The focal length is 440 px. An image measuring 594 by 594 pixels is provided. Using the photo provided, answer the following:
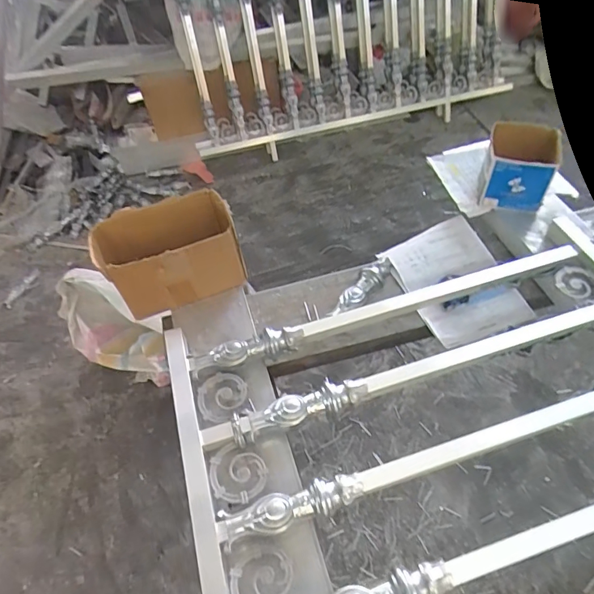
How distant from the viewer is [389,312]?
79.2 centimetres

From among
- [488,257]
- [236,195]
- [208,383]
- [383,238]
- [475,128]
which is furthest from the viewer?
[475,128]

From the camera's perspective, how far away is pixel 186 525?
123.8 cm

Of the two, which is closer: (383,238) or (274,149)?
(383,238)

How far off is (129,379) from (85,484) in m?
0.336

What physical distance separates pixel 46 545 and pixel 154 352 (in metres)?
0.587

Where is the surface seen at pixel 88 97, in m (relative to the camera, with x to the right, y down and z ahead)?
(-0.998, -0.952, 2.119)

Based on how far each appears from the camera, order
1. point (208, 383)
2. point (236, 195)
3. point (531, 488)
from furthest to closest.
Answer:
point (236, 195)
point (531, 488)
point (208, 383)

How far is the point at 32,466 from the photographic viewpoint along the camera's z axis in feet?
4.469

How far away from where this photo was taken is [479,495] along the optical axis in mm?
1216

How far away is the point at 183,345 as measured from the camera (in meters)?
0.808

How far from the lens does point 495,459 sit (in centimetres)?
127.9

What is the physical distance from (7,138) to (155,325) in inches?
68.13

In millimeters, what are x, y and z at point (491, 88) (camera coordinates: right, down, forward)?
(998, -1071, 2282)

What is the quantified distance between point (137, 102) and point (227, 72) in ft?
2.017

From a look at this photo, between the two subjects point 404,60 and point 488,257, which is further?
point 404,60

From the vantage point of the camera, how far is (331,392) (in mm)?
702

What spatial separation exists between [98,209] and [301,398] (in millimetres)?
1711

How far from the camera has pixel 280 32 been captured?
2.055 metres

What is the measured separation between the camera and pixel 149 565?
117.5 cm

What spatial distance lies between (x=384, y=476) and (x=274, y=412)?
185mm

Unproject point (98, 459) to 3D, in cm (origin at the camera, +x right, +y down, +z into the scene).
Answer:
(-61.1, 49.9, 136.4)
